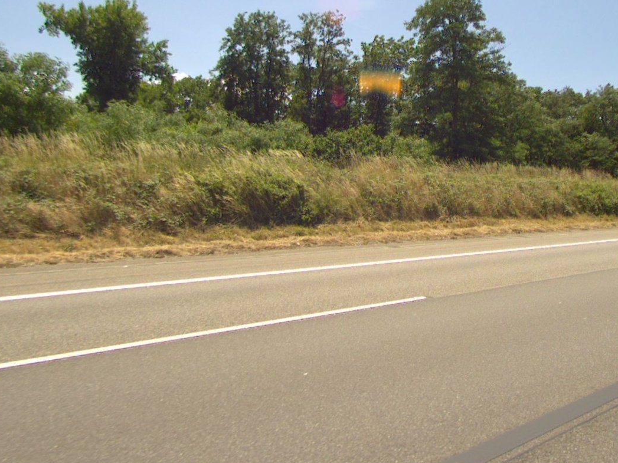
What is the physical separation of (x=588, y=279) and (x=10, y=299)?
9.31m

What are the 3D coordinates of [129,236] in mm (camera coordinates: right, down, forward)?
(-4624, 104, 15409)

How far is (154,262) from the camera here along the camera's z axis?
13.5m

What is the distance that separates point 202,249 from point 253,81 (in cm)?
5828

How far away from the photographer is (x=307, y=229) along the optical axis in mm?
18373

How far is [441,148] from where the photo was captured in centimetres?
3801

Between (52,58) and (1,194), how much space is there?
41.8 feet

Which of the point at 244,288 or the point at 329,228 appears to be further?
the point at 329,228

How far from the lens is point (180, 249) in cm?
1489

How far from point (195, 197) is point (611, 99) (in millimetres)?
67709

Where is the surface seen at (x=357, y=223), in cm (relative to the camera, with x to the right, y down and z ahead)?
(170, -27, 2019)

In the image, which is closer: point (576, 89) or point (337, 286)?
point (337, 286)

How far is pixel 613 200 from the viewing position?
32791 millimetres

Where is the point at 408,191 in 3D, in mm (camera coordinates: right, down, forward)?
(4021, -1553, 23440)

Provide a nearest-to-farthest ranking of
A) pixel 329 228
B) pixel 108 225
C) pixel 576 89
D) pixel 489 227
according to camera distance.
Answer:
pixel 108 225 → pixel 329 228 → pixel 489 227 → pixel 576 89

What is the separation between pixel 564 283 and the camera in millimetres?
9733

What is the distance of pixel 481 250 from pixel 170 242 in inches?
326

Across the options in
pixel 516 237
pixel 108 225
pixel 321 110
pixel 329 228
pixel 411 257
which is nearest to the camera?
pixel 411 257

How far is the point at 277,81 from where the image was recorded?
75.4 meters

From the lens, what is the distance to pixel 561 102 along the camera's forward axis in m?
67.2

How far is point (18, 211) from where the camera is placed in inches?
568

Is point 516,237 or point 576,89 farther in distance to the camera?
point 576,89

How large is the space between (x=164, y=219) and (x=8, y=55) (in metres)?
13.6
